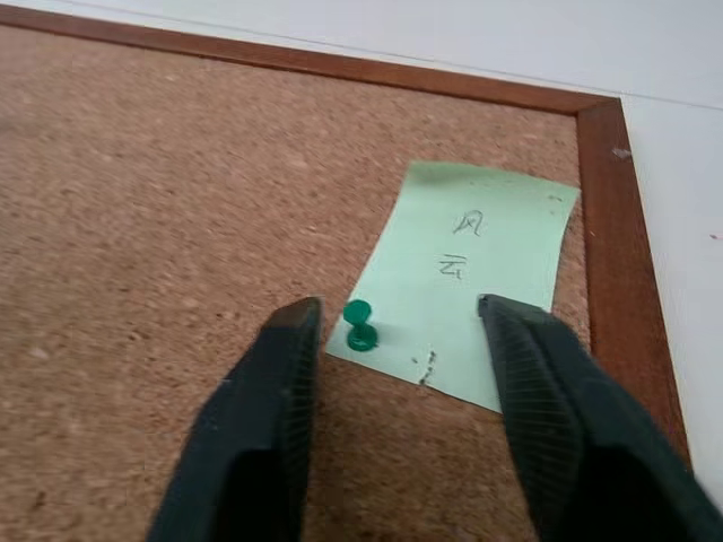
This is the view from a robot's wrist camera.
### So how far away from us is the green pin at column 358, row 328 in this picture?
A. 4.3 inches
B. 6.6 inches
A. 4.3 inches

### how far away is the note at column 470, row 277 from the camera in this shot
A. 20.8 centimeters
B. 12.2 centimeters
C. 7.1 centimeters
B. 12.2 centimeters

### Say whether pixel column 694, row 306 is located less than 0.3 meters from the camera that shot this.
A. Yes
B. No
A. Yes

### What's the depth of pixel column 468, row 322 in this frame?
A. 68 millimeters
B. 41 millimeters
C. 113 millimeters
C. 113 millimeters

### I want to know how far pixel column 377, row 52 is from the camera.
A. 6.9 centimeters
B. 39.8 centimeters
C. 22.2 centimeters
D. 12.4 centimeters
C. 22.2 centimeters

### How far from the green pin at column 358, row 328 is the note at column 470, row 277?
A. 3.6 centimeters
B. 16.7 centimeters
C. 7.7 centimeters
A. 3.6 centimeters

